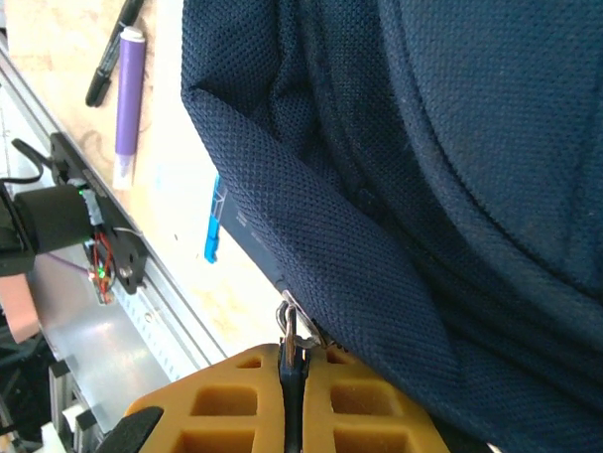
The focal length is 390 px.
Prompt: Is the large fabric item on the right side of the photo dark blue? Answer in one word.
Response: Yes

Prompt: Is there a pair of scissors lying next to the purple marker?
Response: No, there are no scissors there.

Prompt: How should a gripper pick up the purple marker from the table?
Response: Close the fingers gently across the middle of its barrel and lift it straight up.

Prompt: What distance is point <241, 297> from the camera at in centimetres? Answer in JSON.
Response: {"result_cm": 27}

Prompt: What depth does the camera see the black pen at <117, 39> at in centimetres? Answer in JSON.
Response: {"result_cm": 28}

